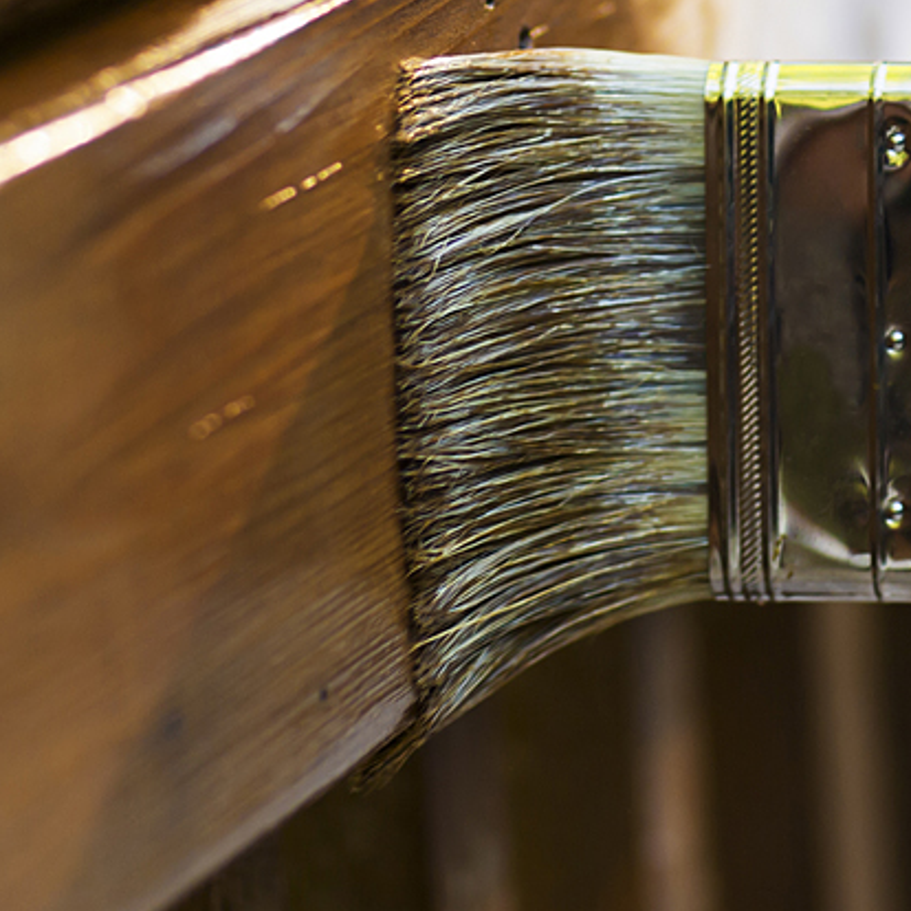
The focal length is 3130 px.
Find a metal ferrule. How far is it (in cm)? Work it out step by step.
Position in the image: (813, 331)
Opposite edges: (813, 67), (817, 595)
Apparent size = √((817 − 813)² + (595 − 67)²) = 528 px
Real size ≈ 9.9 cm
Depth = focal length × real size / apparent size = 3130 × 9.9 / 528 = 58.7 cm
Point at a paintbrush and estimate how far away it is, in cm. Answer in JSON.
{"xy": [828, 337], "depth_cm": 58.5}
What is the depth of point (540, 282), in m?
0.58
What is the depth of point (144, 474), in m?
0.52
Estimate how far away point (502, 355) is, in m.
0.58
